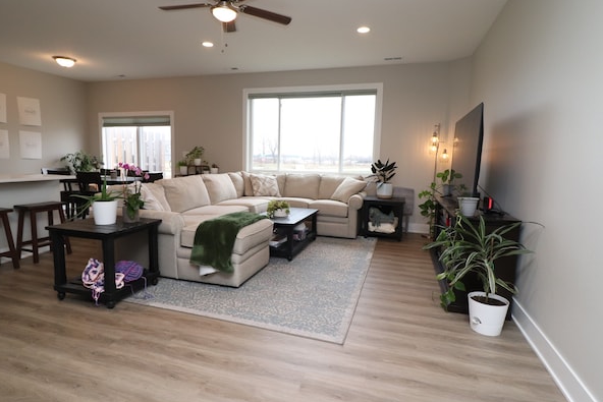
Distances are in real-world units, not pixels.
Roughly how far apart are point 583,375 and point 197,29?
14.9ft

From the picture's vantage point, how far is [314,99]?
18.8 feet

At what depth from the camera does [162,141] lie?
21.9ft

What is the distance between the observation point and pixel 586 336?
5.10 feet

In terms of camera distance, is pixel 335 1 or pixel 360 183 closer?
pixel 335 1

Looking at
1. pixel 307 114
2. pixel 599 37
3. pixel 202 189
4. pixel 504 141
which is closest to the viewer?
pixel 599 37

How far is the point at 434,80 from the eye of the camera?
505 centimetres

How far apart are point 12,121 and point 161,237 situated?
4.77 metres

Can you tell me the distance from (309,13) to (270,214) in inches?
87.3

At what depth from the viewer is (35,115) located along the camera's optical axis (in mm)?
5855

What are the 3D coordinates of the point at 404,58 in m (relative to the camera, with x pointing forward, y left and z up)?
(4.85, -1.56, 2.15)

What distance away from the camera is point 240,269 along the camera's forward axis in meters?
2.88

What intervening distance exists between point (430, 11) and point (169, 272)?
3.65m

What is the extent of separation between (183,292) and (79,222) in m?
1.02

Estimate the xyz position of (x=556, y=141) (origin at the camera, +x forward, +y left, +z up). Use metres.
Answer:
(1.97, -1.56, 0.36)

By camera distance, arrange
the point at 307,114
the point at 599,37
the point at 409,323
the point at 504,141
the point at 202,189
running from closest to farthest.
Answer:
the point at 599,37
the point at 409,323
the point at 504,141
the point at 202,189
the point at 307,114

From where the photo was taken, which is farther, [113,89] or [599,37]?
[113,89]

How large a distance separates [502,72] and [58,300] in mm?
4443

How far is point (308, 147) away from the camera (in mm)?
5916

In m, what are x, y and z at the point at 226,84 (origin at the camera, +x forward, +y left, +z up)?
(6.08, 1.41, 2.19)

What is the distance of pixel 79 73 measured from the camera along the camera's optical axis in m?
6.11

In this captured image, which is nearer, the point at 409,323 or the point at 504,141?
the point at 409,323

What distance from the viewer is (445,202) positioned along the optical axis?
3594 mm
